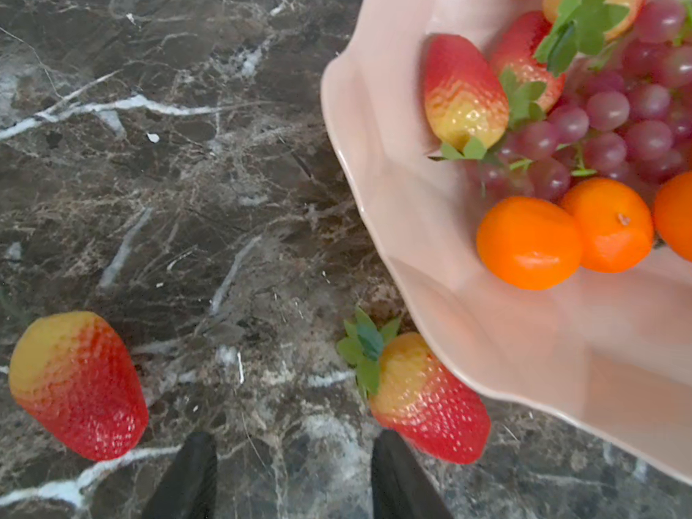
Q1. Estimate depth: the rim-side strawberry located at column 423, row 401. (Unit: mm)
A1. 166 mm

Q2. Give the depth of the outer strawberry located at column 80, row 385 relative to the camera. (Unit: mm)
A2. 158 mm

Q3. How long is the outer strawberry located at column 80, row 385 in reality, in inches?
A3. 2.4 in

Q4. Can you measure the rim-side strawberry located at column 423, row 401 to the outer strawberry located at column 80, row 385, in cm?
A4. 13.5 cm

